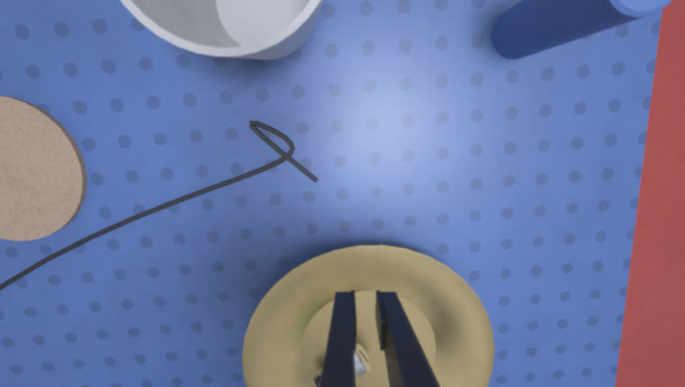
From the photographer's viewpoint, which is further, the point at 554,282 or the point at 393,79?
the point at 554,282

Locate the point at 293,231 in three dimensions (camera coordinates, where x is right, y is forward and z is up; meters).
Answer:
(-0.032, 0.214, -0.025)

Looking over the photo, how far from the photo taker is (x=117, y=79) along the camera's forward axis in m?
0.19

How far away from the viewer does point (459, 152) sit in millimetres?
204

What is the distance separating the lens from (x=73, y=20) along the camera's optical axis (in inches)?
7.21

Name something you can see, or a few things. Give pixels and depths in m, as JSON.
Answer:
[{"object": "coaster", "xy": [20, 169], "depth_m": 0.197}, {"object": "cylinder", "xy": [579, 10], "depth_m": 0.123}, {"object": "plate", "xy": [306, 314], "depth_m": 0.220}, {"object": "cup", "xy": [226, 10], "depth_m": 0.180}]

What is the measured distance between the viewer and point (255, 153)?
7.95 inches

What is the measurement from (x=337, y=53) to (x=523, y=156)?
0.14 meters

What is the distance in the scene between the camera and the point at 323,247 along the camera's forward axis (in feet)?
0.71

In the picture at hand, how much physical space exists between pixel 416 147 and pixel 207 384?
0.747 ft

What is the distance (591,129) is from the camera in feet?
0.66

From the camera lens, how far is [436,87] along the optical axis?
0.639ft

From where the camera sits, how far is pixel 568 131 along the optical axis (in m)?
0.20

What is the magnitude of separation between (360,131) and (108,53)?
0.507 feet

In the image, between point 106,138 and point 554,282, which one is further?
point 554,282

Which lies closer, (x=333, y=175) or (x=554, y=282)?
(x=333, y=175)

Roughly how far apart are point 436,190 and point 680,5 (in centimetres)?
115.7

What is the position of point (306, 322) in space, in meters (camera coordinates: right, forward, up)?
(-0.025, 0.223, -0.089)
